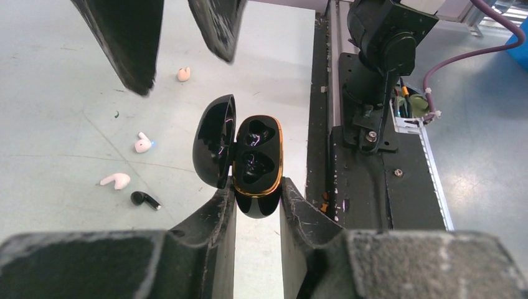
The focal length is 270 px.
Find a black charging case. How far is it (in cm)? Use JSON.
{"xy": [253, 154], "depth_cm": 12.5}
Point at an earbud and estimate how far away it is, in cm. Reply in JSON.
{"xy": [119, 177], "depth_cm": 28.1}
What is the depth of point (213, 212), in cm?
9.4
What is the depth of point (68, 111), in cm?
34.5
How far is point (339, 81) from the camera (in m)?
0.413
